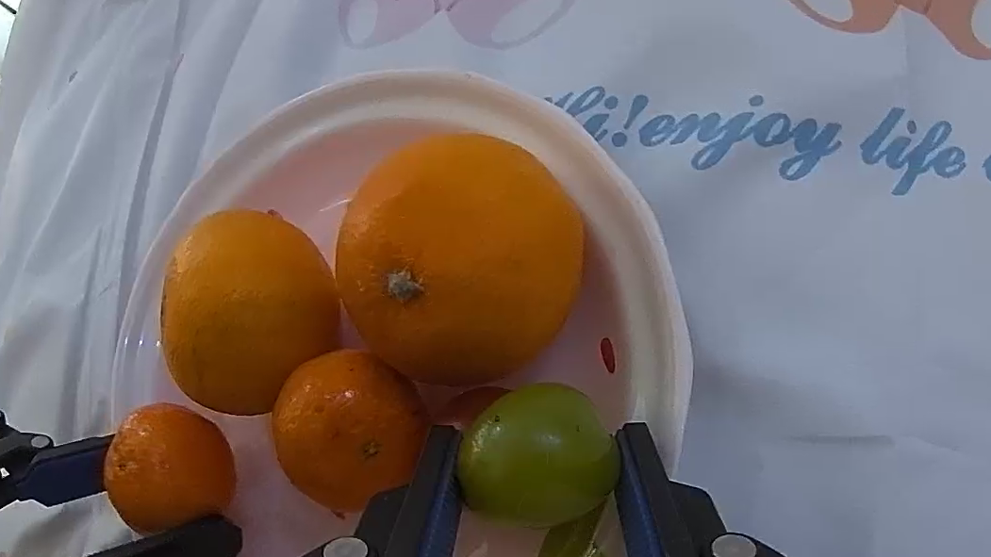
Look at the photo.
<question>If a level laser beam moves downward across the image from its top, which of the green fruit at 537,461 or the orange at 458,244 does it cross first? Return JSON.</question>
<answer>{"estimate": "the orange"}</answer>
<question>In top-left-origin pixel coordinates, is the y of the orange at 458,244 minus the y of the green fruit at 537,461 negative or positive? Return JSON.</question>
<answer>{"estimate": "negative"}</answer>
